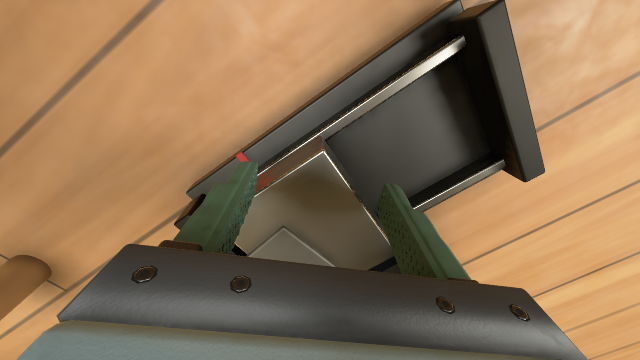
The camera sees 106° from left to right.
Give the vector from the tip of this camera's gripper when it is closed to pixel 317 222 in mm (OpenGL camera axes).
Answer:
(-2, -25, -12)

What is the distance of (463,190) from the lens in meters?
0.217

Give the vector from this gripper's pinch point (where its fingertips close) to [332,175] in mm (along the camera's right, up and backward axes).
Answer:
(8, 7, 3)

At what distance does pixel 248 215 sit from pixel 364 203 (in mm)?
78

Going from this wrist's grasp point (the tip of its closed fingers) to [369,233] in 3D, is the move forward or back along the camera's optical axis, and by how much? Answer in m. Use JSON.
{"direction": "forward", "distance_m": 0.020}

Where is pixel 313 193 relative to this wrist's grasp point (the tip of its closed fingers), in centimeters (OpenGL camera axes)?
(-0.4, -0.4, -0.2)

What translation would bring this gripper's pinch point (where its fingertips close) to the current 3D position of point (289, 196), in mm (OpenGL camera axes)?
(-19, -6, -2)

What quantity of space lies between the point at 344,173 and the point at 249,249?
0.086 m

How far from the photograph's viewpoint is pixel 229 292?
0.053 m

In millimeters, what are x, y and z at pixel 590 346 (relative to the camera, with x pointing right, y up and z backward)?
(436, -268, -392)

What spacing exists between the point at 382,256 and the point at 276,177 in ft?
0.329

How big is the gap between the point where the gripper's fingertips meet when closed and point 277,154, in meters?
0.051

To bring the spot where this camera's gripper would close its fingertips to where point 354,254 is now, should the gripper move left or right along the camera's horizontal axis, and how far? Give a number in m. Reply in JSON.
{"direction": "right", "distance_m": 0.026}

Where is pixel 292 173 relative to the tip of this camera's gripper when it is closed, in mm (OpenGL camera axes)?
(-17, 8, 5)

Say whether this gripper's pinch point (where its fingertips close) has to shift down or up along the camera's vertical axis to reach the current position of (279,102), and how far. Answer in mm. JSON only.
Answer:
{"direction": "up", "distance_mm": 65}

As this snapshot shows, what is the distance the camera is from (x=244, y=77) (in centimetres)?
18.0

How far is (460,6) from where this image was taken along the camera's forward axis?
0.502ft

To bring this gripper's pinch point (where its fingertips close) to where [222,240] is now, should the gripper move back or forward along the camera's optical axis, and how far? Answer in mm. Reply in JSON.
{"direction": "back", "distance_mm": 65}

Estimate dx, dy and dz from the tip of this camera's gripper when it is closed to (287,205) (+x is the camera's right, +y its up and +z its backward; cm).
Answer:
(-2.1, -1.2, -0.5)

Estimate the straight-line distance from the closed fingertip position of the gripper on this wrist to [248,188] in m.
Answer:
0.046
